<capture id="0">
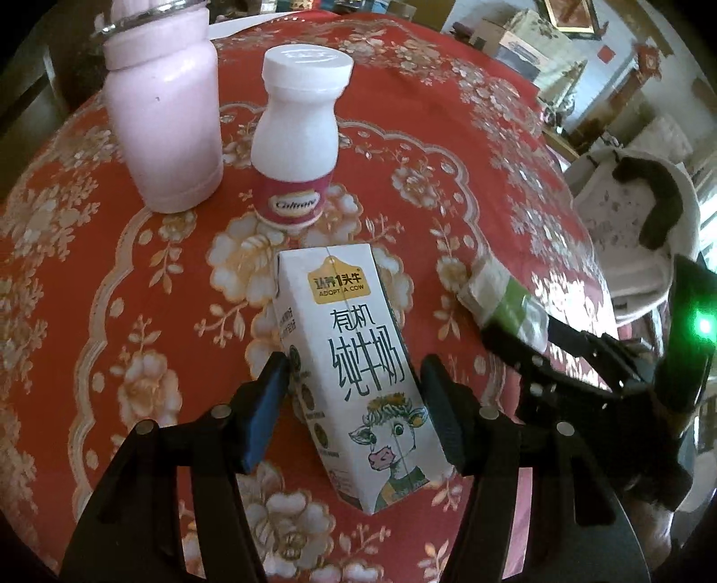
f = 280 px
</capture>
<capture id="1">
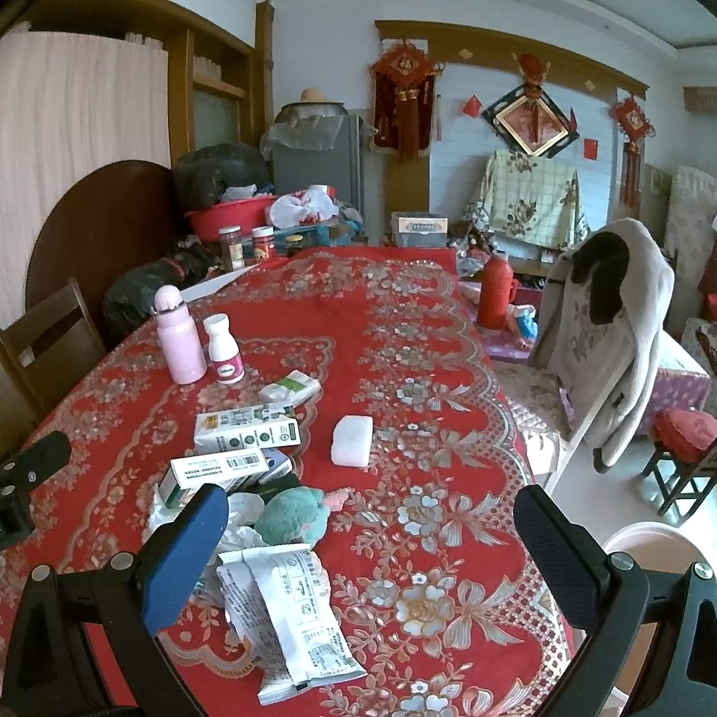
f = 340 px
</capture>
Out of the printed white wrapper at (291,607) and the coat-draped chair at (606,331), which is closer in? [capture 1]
the printed white wrapper
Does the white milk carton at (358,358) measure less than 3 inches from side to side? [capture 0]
yep
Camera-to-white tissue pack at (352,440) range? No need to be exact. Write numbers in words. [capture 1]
fifteen inches
